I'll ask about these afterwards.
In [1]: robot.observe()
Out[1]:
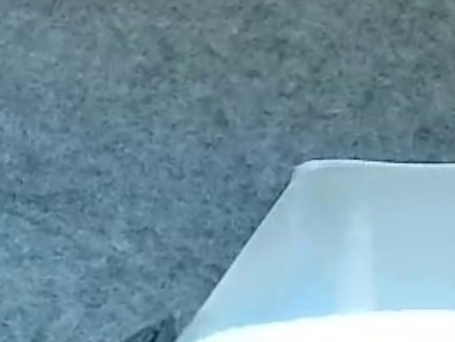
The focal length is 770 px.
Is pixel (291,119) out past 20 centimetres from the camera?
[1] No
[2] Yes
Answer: [2] Yes
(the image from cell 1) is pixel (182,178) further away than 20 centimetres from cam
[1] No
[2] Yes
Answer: [2] Yes
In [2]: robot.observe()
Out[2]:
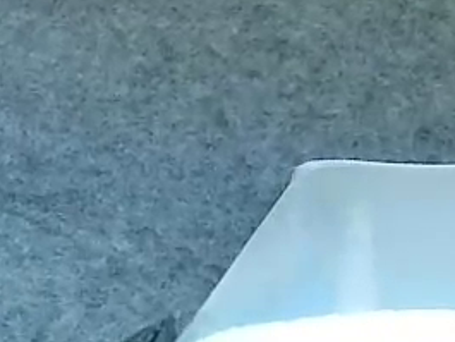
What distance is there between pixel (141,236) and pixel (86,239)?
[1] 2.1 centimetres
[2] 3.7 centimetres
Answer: [1] 2.1 centimetres
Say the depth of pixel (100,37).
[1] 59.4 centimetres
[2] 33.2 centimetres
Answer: [2] 33.2 centimetres
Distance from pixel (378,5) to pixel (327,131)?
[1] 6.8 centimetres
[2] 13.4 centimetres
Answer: [1] 6.8 centimetres
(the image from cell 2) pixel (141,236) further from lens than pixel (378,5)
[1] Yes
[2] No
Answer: [2] No
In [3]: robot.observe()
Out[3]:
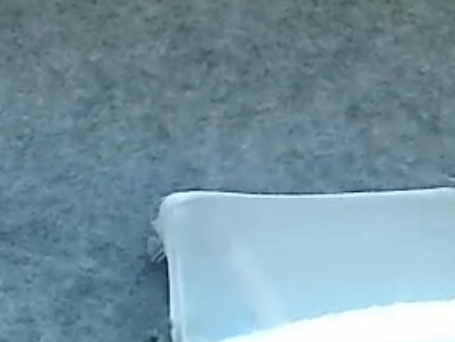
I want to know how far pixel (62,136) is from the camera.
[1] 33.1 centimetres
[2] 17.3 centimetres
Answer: [1] 33.1 centimetres
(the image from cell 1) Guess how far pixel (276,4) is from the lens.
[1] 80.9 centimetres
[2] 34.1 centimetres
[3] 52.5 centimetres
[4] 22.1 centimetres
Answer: [2] 34.1 centimetres
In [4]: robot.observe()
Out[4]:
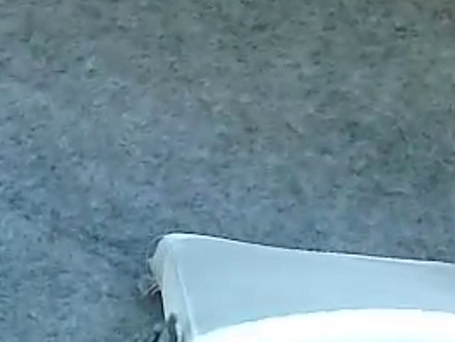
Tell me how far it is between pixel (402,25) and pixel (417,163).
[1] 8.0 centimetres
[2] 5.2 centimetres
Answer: [1] 8.0 centimetres
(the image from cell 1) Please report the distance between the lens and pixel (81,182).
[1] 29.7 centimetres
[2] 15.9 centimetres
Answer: [1] 29.7 centimetres
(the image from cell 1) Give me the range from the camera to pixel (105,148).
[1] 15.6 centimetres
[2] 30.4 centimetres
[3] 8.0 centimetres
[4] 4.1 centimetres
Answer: [2] 30.4 centimetres
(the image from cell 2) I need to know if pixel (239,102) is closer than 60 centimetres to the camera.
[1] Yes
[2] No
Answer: [1] Yes
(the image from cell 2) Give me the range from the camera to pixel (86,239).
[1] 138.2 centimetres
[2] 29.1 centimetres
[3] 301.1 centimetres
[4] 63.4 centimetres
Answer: [2] 29.1 centimetres
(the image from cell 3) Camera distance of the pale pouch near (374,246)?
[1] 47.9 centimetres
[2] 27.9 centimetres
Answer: [2] 27.9 centimetres
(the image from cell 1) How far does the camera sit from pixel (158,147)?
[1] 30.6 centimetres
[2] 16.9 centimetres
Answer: [1] 30.6 centimetres
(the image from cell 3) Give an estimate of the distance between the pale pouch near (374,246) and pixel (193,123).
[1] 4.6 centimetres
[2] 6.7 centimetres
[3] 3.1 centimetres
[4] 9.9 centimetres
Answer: [4] 9.9 centimetres
